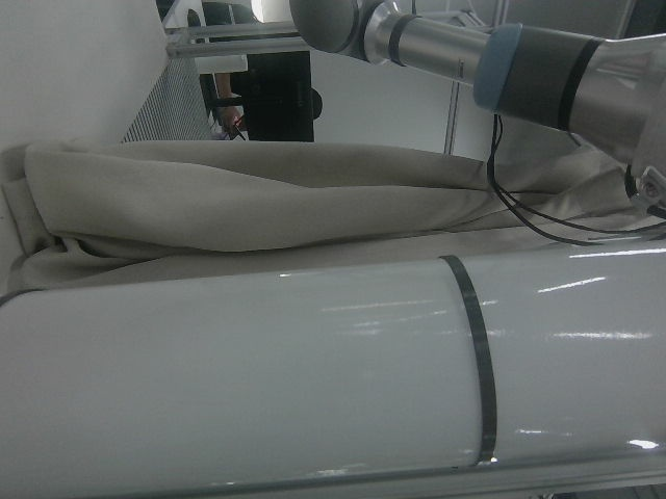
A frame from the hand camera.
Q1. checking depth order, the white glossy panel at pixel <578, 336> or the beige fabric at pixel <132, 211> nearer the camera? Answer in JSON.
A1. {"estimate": "white glossy panel"}

